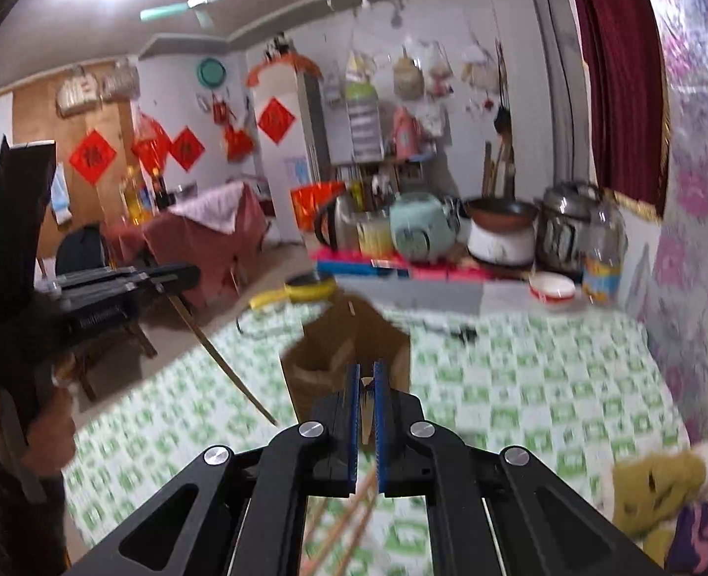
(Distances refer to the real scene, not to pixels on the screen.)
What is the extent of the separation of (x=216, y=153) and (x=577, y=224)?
9.940ft

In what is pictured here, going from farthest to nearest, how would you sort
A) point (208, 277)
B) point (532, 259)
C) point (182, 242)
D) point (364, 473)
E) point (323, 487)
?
1. point (208, 277)
2. point (182, 242)
3. point (532, 259)
4. point (364, 473)
5. point (323, 487)

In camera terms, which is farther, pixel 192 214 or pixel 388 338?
pixel 192 214

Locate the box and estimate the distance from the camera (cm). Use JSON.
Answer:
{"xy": [362, 333], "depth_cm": 35.9}

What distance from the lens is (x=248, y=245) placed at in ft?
6.806

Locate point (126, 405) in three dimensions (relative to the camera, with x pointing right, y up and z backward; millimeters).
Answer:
(-449, -225, -438)

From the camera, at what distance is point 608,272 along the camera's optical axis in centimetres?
52.8

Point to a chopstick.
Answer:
[229, 367]

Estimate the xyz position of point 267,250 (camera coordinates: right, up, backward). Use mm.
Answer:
(-873, 380, -2957)

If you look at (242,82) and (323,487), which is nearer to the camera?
(323,487)

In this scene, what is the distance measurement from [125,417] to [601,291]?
1.056m

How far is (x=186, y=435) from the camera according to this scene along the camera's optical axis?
385mm

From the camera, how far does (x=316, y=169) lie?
246.9 cm

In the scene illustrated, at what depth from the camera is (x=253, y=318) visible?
0.760 metres

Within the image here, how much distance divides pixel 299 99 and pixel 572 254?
7.552ft

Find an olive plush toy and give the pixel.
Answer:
(658,486)

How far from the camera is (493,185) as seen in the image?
209.2 cm

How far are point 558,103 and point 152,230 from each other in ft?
8.714

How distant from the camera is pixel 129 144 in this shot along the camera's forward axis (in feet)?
5.764

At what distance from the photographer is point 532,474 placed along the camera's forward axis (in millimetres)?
54
